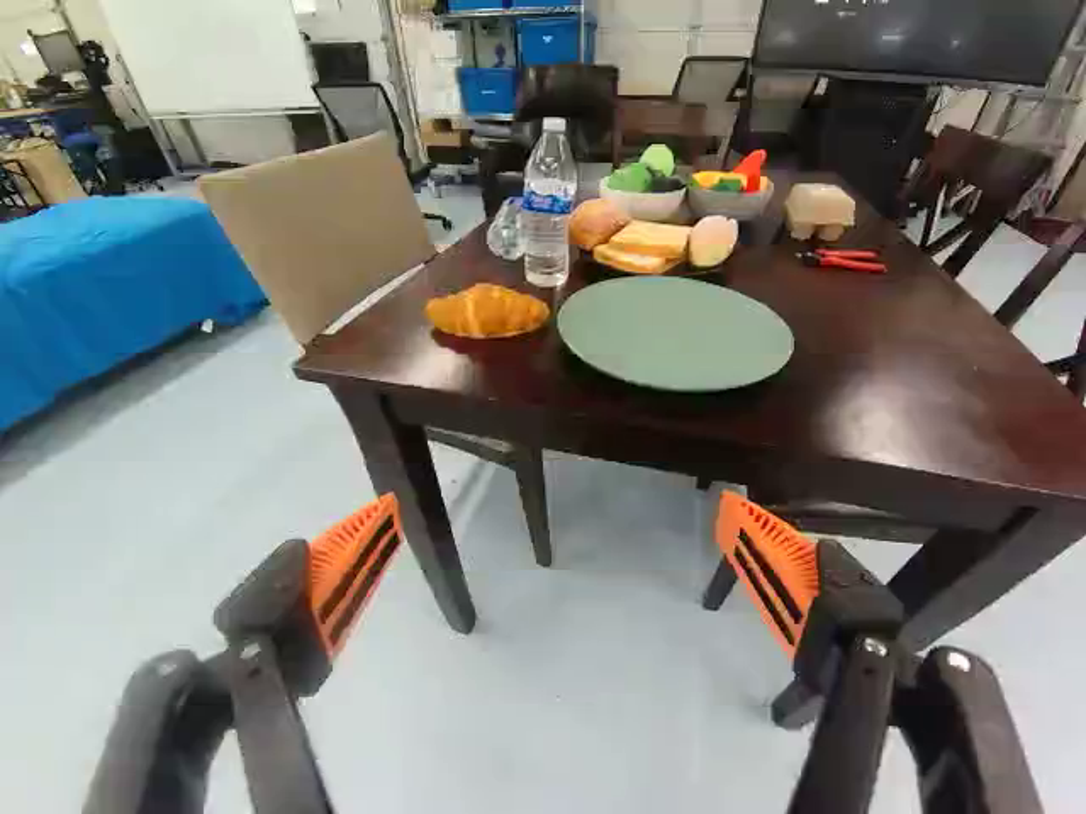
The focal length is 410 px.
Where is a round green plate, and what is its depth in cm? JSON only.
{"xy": [674, 334], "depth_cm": 45.9}
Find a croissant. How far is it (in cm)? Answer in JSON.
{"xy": [486, 311], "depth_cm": 44.7}
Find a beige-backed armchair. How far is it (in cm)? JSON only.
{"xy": [324, 228], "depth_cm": 73.5}
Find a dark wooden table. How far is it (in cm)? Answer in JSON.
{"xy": [881, 382], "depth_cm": 39.5}
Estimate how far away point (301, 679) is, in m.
0.113
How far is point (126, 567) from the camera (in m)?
1.000
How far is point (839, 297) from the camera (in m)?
0.542
